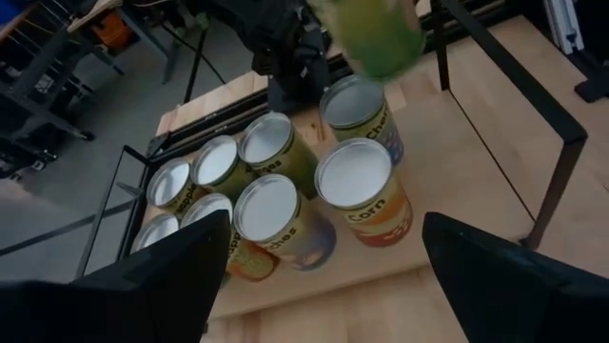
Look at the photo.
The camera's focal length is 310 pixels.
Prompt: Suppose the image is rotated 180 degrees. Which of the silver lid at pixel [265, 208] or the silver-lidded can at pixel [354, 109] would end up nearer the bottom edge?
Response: the silver-lidded can

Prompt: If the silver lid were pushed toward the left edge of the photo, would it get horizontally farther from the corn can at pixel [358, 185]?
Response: yes

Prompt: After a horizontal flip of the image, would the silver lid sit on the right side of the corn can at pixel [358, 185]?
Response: yes

